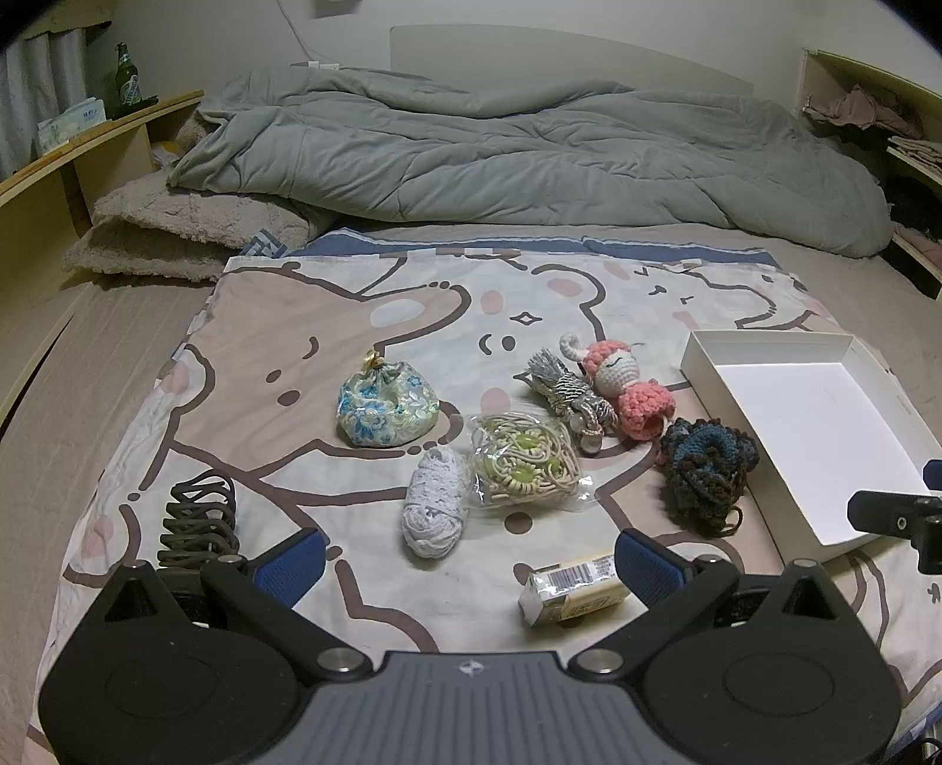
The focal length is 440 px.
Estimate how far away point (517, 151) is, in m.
0.754
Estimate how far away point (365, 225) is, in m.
0.736
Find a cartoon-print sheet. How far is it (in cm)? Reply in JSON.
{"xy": [283, 330], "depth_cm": 49.7}
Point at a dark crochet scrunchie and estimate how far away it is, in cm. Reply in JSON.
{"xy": [707, 474], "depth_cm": 30.0}
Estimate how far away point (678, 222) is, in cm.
77.4
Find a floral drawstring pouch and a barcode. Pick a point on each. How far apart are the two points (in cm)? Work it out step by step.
Floral drawstring pouch: at (386, 409), depth ≈ 37.6 cm
Barcode: at (568, 576), depth ≈ 24.5 cm
Difference in the image plane ≈ 16.6 cm
Depth difference = 37.6 - 24.5 = 13.1 cm
Total distance = sqrt(difference in the image plane^2 + depth difference^2) = sqrt(16.6^2 + 13.1^2) = 21.1 cm
